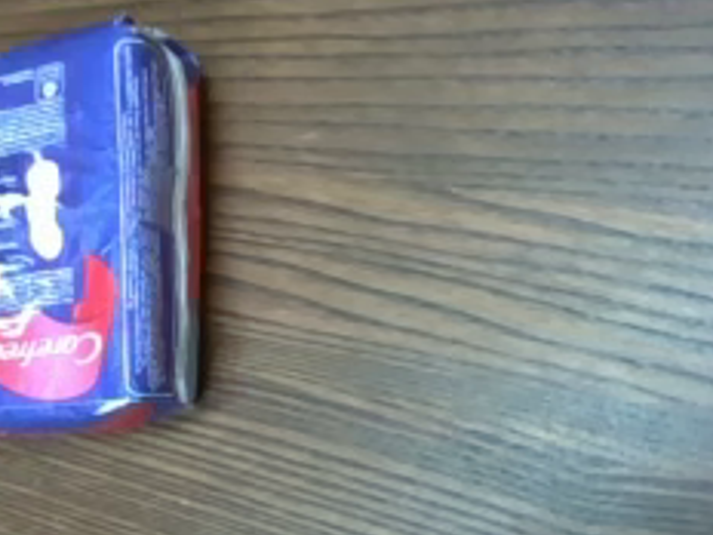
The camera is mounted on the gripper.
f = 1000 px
Operator: Let me know the depth of the spot at pixel (530, 112).
Robot: About 319 millimeters from the camera.
Operator: please estimate depth for the spot at pixel (265, 312)
Robot: 333 millimeters, roughly.
Operator: how far apart the spot at pixel (265, 312) and the spot at pixel (530, 112)
Robot: Somewhere around 105 millimeters.
Operator: What's the depth of the spot at pixel (428, 465) in this frame?
Robot: 308 millimeters or so.
